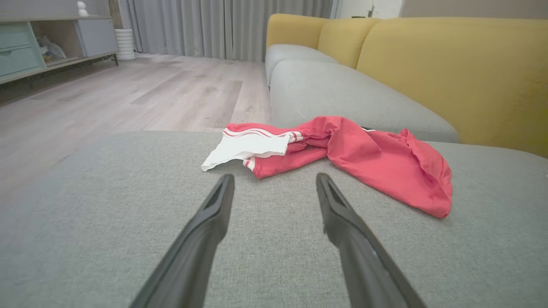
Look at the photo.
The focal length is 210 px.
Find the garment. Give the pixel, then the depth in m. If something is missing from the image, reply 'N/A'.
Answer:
(368, 158), 0.34 m
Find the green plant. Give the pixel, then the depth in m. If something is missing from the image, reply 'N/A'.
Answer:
N/A
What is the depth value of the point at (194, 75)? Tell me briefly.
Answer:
Roughly 2.24 m.
